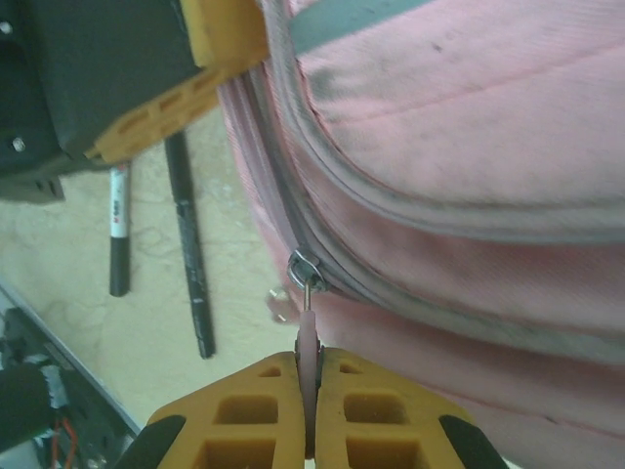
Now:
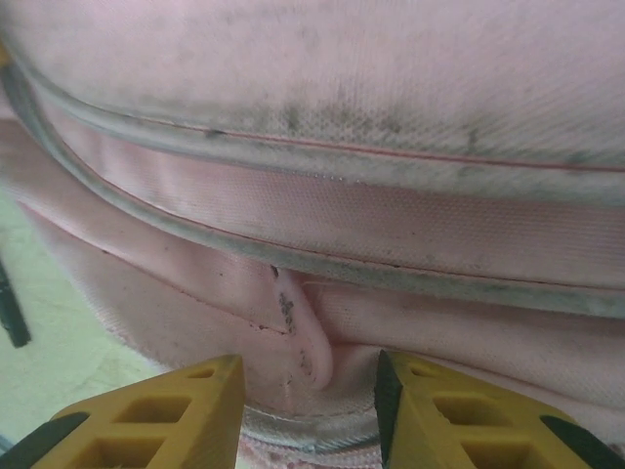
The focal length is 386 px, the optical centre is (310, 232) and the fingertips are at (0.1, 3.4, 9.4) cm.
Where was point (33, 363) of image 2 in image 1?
[211, 377]
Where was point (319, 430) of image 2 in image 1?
out of view
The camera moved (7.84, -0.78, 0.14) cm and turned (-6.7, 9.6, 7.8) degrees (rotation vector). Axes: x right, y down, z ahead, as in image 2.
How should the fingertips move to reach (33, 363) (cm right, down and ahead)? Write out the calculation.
Same point in image 1: (211, 377)
Lens distortion: small
Corrected for the turn = (211, 377) rotated by (6.7, -9.6, -7.8) degrees = (162, 350)
Disparity in x = 162 - 33 = 129 px
Pixels from centre = 162 - 310 = -148 px
Depth = (focal length * move right - pixels from centre * move ahead) / disparity = (386 * 7.84 - (-148) * 0.14) / 129 = (3026.24 - (-20.72)) / 129 = 3046.96 / 129 = 23.6 cm
Right of the camera: about -17.1 cm
Down from the camera: about 8.2 cm
Offset = (right, down, depth) - fingertips = (-17.1, 8.2, 23.6) - (0.1, 3.4, 9.4) = (-17.2, 4.8, 14.2) cm
Would the fingertips close on that exact spot? no
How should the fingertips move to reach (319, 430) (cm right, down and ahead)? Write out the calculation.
Same point in image 1: out of view, so can't triangulate
Estimated depth: about 9.9 cm
Right of the camera = (x - centre x) * depth / focal length = (319 - 310) * 9.9 / 386 = 0.2 cm
Down from the camera = (y - centre y) * depth / focal length = (430 - 232) * 9.9 / 386 = 5.1 cm
Offset = (right, down, depth) - fingertips = (0.2, 5.1, 9.9) - (0.1, 3.4, 9.4) = (0.1, 1.7, 0.5) cm
Would the fingertips close on that exact spot? no
